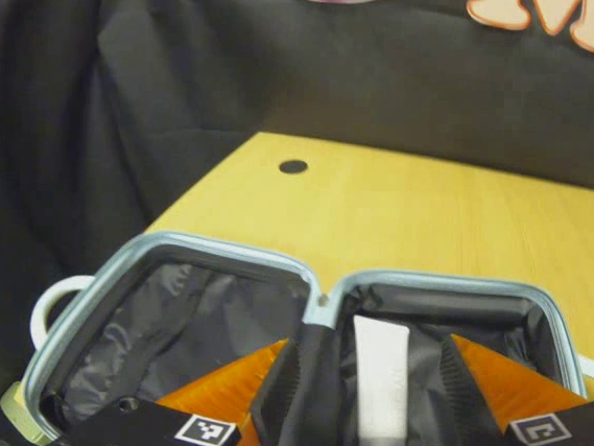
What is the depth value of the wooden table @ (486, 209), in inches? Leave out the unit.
19.5

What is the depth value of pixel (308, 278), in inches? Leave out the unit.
12.2

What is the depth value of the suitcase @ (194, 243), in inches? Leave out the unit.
13.9

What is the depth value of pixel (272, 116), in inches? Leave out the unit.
26.7

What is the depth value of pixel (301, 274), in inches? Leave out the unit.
12.5

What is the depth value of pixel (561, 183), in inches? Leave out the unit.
21.9

